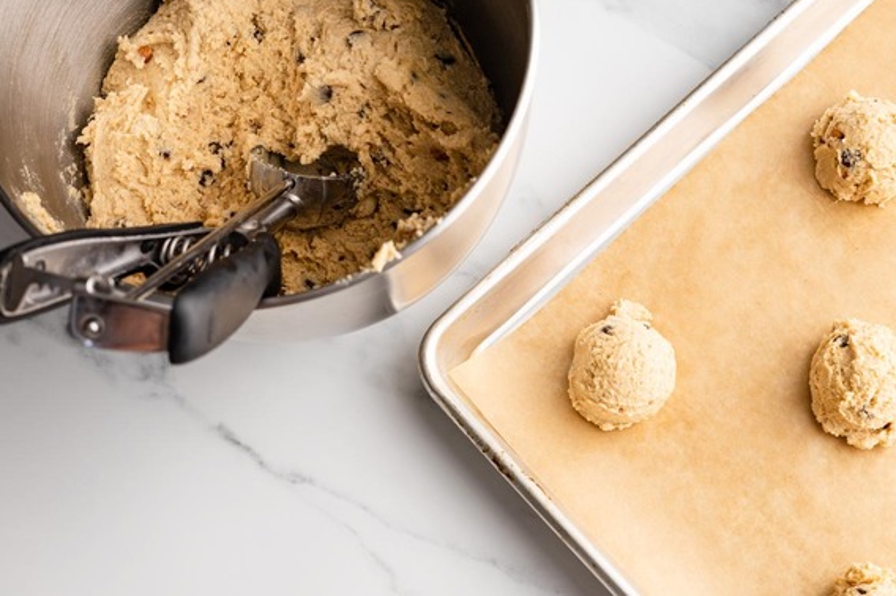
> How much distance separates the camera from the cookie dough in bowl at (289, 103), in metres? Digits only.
0.791
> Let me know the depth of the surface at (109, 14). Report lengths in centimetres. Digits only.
79.6
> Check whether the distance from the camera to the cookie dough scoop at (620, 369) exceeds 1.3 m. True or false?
false
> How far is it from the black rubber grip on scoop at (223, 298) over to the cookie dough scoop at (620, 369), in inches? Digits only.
8.8
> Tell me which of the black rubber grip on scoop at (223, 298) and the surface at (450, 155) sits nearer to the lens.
black rubber grip on scoop at (223, 298)
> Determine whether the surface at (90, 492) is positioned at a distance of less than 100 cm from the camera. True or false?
true
